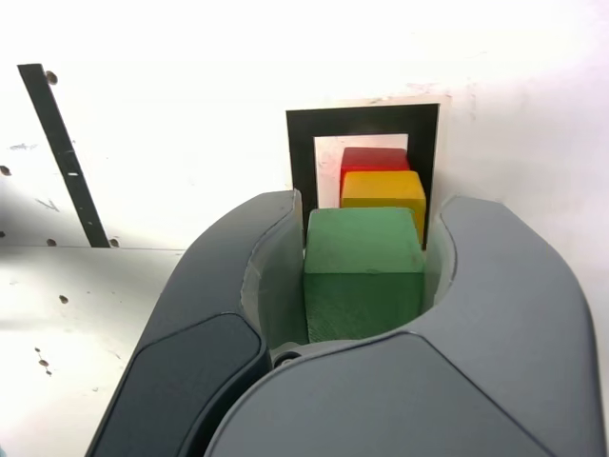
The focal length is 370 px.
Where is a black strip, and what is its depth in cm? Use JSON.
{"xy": [32, 73], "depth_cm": 26.3}
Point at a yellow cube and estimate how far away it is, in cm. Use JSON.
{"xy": [366, 189], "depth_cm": 19.1}
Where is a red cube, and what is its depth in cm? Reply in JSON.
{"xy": [358, 159], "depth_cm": 22.8}
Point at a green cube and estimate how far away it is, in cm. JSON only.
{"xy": [364, 256], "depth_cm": 12.5}
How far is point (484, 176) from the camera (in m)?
0.246
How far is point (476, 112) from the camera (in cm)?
22.8
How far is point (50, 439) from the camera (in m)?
0.506
